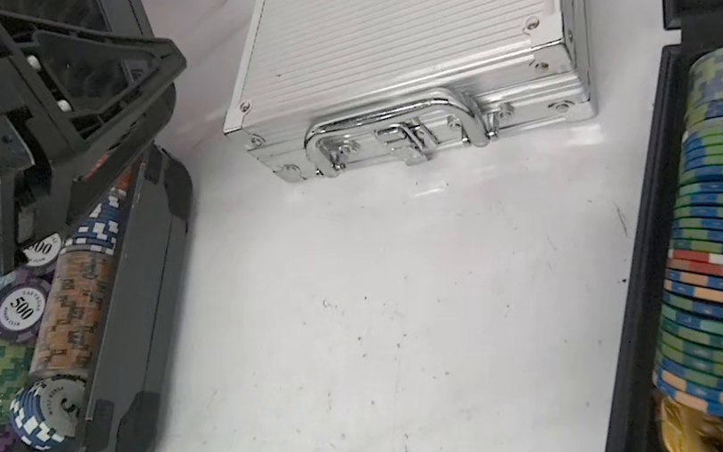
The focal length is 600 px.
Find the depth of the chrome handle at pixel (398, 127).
33.9 cm or so.
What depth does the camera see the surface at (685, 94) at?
Looks like 25.5 cm.
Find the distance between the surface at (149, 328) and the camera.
39.7 cm.
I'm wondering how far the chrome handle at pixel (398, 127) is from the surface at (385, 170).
Close to 3.8 cm.
